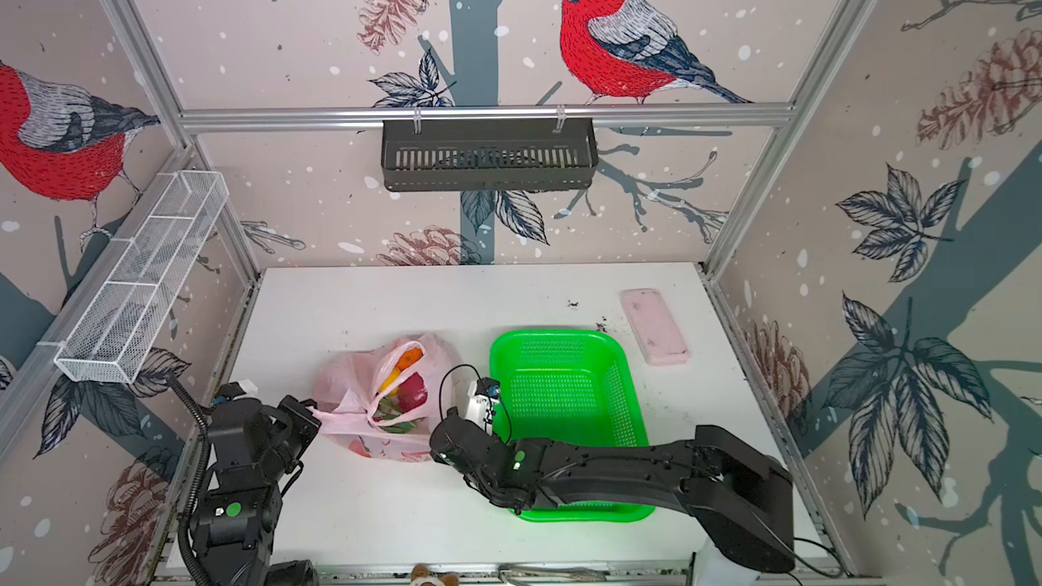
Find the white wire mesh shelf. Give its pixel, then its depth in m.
(131, 293), 0.779 m
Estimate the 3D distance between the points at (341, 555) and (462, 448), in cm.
36.1
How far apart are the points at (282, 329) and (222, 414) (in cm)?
57.1
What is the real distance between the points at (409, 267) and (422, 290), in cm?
7.7
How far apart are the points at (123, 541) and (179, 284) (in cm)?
44.0
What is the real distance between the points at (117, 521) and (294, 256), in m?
0.689
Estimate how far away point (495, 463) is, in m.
0.639
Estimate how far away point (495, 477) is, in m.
0.631
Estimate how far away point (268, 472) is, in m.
0.600
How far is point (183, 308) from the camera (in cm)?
101.0
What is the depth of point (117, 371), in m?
0.646
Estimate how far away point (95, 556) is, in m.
0.744
